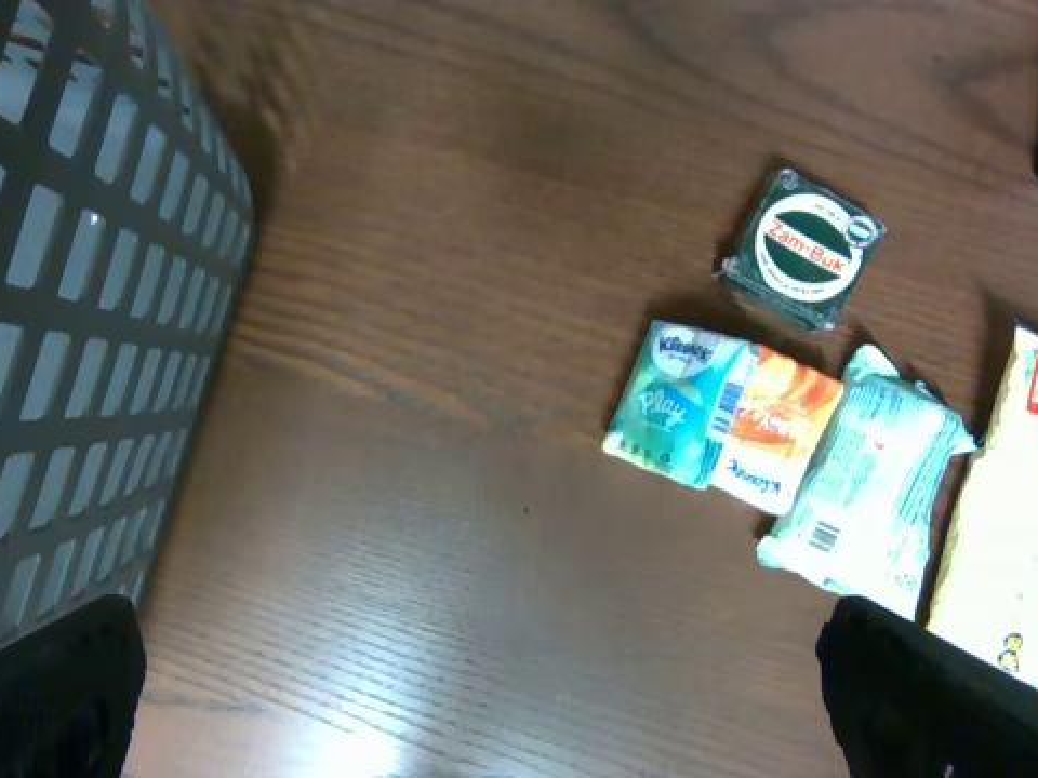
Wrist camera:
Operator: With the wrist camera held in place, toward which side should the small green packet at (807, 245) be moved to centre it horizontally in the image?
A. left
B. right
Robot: A
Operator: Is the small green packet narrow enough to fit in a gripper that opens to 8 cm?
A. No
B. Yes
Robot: B
